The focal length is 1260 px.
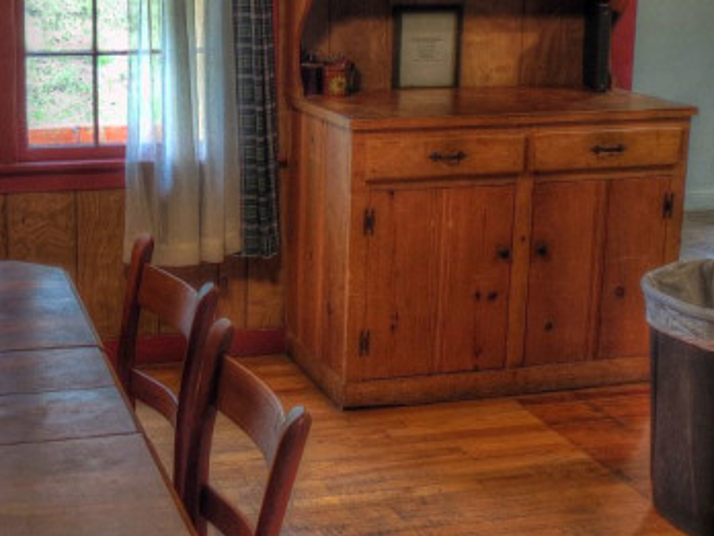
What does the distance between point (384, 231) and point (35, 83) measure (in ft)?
4.06

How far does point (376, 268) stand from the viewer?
3953 millimetres

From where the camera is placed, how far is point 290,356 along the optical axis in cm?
452

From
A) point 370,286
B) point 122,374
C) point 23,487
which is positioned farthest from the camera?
point 370,286

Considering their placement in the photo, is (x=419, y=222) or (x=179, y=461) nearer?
(x=179, y=461)

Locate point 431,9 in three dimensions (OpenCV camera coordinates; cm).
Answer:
(26, -90, 442)

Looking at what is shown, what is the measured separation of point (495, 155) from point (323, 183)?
21.9 inches

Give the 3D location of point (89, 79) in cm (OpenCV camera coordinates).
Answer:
(-88, -62, 409)

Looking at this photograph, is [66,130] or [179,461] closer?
[179,461]

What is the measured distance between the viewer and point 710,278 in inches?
137

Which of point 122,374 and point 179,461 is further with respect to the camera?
point 122,374

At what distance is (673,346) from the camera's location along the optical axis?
129 inches

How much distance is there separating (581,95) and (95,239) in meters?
1.73

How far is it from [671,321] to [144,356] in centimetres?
187

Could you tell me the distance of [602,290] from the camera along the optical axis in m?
4.25

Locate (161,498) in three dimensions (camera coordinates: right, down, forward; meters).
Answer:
(-0.25, 0.30, 1.64)

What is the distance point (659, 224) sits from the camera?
4262mm

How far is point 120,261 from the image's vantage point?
4230 mm

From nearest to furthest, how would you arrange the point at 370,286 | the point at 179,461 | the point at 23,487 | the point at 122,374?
1. the point at 23,487
2. the point at 179,461
3. the point at 122,374
4. the point at 370,286

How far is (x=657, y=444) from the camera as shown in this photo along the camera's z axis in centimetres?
342

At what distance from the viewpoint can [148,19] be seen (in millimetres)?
3959

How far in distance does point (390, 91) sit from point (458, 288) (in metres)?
0.78

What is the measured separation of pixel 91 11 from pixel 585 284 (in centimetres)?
184
